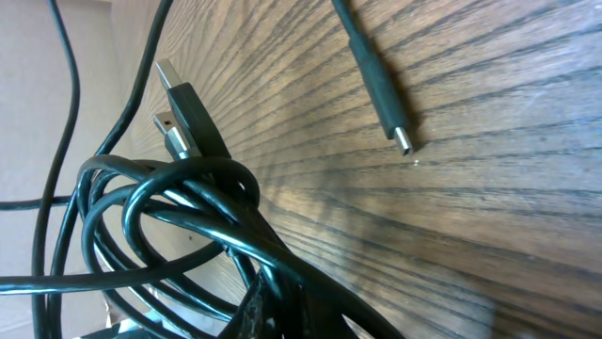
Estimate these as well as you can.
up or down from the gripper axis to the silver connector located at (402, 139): Up
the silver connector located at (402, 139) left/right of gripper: Right
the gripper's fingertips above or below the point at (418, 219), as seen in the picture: Below
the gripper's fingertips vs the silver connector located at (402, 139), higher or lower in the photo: Lower
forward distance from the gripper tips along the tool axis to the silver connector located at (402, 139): 0.6 inches
